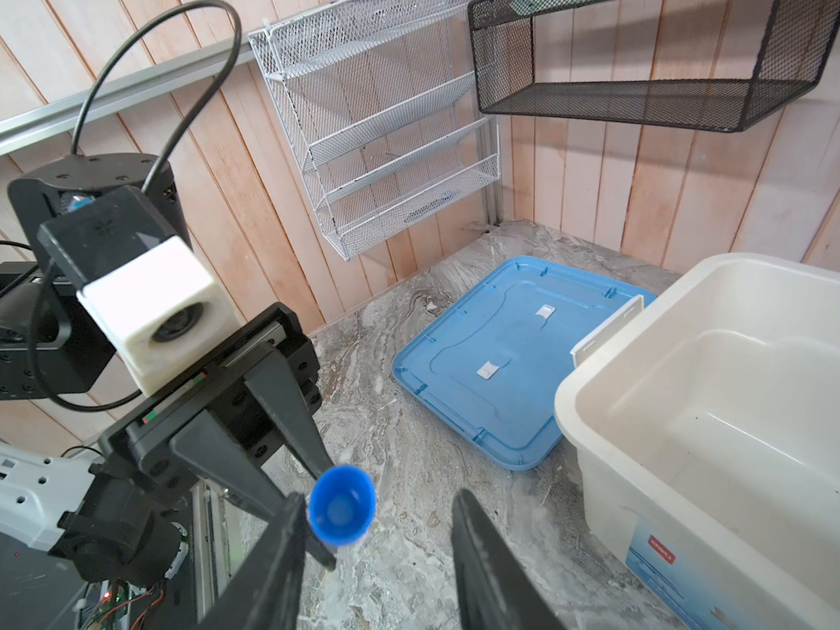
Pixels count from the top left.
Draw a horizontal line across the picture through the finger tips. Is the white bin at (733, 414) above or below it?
In the picture, the white bin at (733, 414) is above the finger tips.
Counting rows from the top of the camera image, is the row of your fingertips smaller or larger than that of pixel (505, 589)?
The row number is smaller for the fingertips.
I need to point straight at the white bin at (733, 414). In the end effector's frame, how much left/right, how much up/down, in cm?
The sideways and vertical offset from the gripper's axis to the white bin at (733, 414) is 35.9 cm to the right and 15.8 cm down.
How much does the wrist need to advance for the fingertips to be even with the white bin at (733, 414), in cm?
That'd be 20.3 cm.
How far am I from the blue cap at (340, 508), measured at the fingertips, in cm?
Around 1.3 cm, I'd say.
